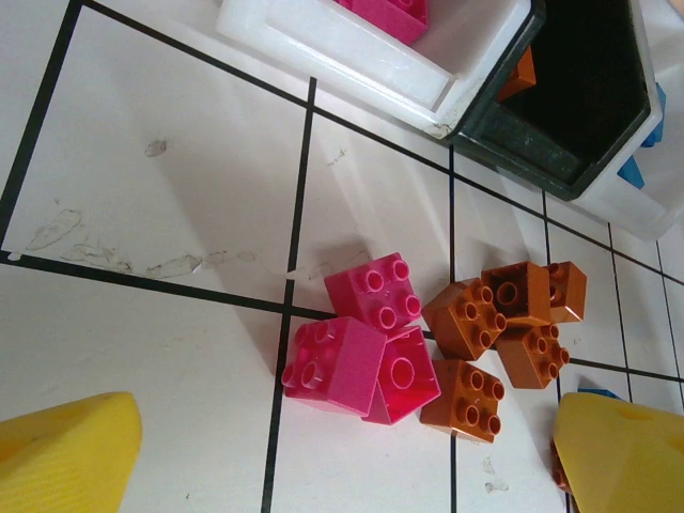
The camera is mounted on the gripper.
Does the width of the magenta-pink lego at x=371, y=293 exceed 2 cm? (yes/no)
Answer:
Yes.
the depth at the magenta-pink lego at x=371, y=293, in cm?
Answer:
17.7 cm.
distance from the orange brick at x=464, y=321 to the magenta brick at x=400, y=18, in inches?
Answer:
6.4 in.
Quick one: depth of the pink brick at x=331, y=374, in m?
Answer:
0.147 m.
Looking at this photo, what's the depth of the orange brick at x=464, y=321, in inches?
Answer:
8.1 in.
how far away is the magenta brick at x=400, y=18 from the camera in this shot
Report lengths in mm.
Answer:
224 mm.
